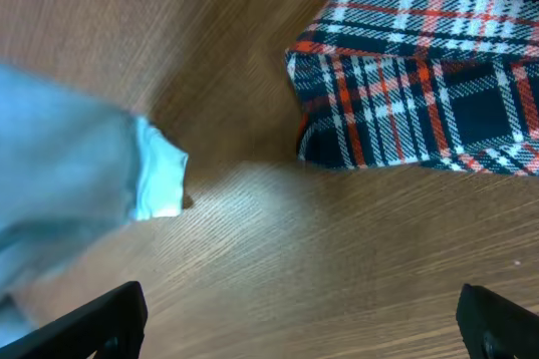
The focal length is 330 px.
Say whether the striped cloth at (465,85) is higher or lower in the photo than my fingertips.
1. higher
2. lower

1

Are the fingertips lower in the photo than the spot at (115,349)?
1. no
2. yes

1

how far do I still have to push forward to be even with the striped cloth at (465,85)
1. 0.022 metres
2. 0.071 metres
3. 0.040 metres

2

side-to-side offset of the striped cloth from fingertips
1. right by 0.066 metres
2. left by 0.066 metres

1

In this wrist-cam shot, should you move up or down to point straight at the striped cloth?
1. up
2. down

1

